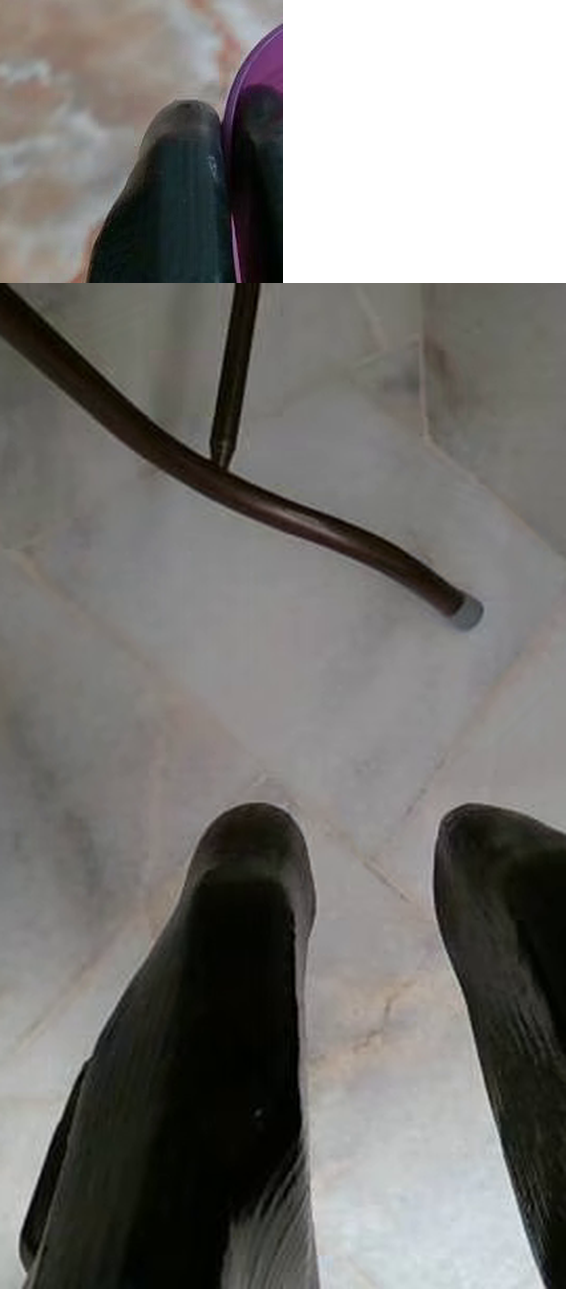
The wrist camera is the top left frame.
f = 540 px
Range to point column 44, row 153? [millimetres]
299 mm
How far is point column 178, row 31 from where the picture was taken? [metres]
0.362 m
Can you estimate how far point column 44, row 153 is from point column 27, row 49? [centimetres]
9.2 cm
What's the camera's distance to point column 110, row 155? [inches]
11.6 in
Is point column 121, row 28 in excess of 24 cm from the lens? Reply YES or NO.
YES
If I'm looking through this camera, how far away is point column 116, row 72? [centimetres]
33.9 cm
